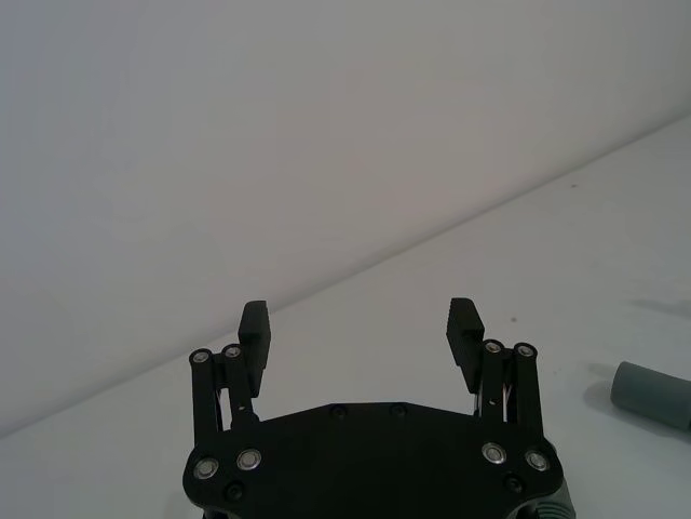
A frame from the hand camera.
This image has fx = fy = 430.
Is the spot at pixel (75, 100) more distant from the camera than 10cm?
Yes
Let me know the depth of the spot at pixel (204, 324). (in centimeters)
Roughly 38.5cm
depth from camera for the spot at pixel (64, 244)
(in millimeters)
Roughly 305mm
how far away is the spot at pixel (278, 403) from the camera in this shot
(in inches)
Roughly 10.6in
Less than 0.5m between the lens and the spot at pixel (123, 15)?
Yes
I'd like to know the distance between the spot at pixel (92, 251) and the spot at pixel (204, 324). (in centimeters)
Roughly 11.4cm
